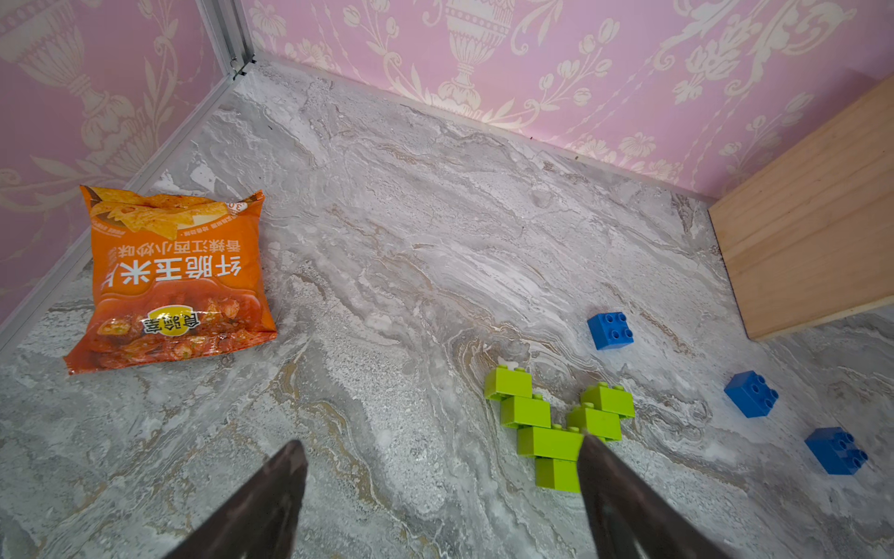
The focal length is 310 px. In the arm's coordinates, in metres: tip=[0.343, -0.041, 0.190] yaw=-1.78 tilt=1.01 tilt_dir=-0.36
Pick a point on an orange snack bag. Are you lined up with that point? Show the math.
Orange snack bag: pixel (173, 276)
Going straight down, the gripper lands at: (391, 462)
Error right in the image ≈ -0.172 m
Error up in the image ≈ 0.112 m
Image right, in the arm's axes = (cos(yaw), sin(yaw)) = (cos(-1.78), sin(-1.78)) = (-0.208, -0.978)
Image up, in the arm's axes = (-sin(yaw), cos(yaw)) = (0.978, -0.208)
Move = error right · image right + error up · image up = -0.172 · (-0.208, -0.978) + 0.112 · (0.978, -0.208) = (0.145, 0.145) m
Goal = tip + move = (0.343, -0.041) + (0.145, 0.145) = (0.488, 0.104) m
Distance to move = √(0.145² + 0.145²) = 0.205 m
Lined up (within 0.02 m)? 0.205 ≥ 0.02, so no
